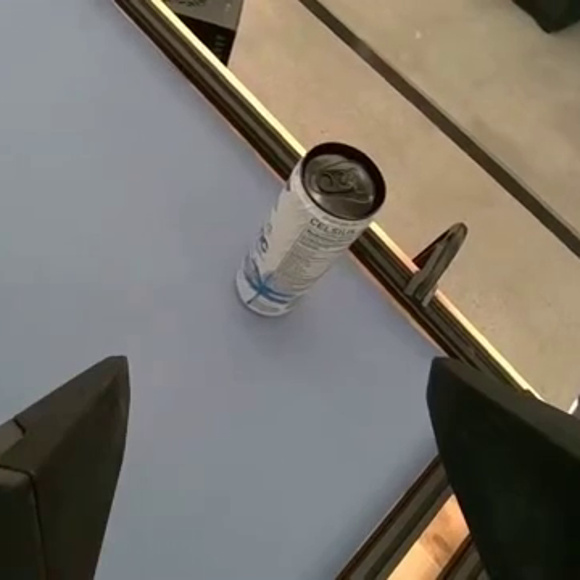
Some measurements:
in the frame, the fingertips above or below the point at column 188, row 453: Above
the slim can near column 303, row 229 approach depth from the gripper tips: 22 cm
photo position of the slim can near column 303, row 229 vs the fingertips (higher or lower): Higher
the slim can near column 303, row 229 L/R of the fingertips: Right
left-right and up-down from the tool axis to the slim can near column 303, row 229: 3 cm to the right / 2 cm down
